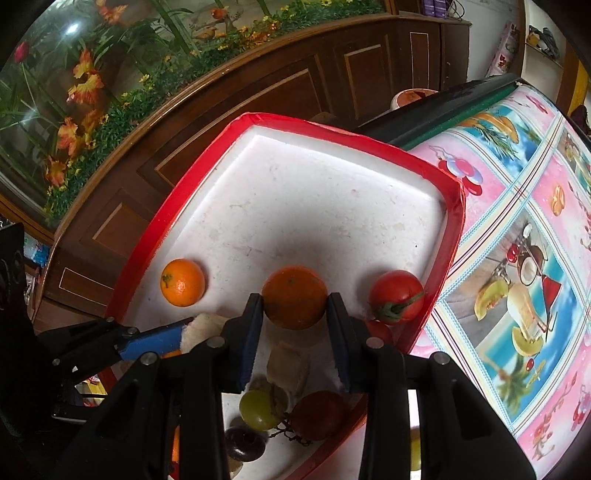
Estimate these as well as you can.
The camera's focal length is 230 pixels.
Q1. Checking: how far is pixel x=164, y=305 from my camera right now? Answer in cm.
A1. 16.5

Q2. Could you estimate how far the chunk located at x=203, y=329 is from the camera? Answer in cm.
A2. 11.7

Q3. So how far away from us is the red tomato located at x=397, y=295 in this picture? Answer in cm.
A3. 9.7

Q4. I'd like the distance from the camera to the tray located at x=332, y=132. Answer in cm.
A4. 15.5

Q5. How far into the scene is the green grape located at x=259, y=404, counting from the camera? Answer in cm.
A5. 10.2

